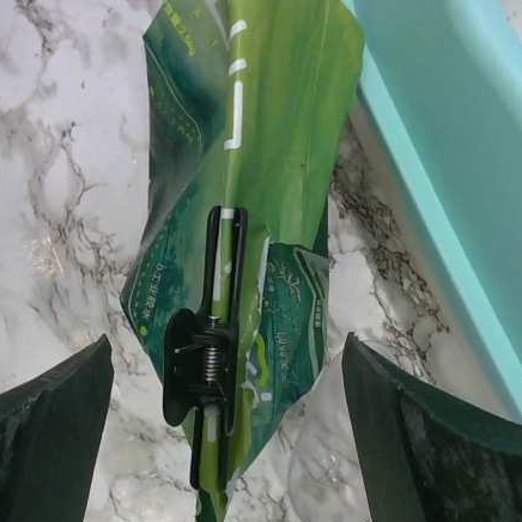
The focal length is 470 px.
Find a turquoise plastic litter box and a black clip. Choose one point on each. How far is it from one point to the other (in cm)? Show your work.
Turquoise plastic litter box: at (499, 204), depth ≈ 21.5 cm
Black clip: at (201, 341), depth ≈ 14.7 cm
Gap in the image plane ≈ 14.2 cm
Depth gap = 21.5 - 14.7 = 6.8 cm
Total distance = √(gap in the image plane² + depth gap²) = √(14.2² + 6.8²) = 15.7 cm
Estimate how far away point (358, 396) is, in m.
0.13
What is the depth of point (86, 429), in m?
0.12
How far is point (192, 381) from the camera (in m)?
0.15
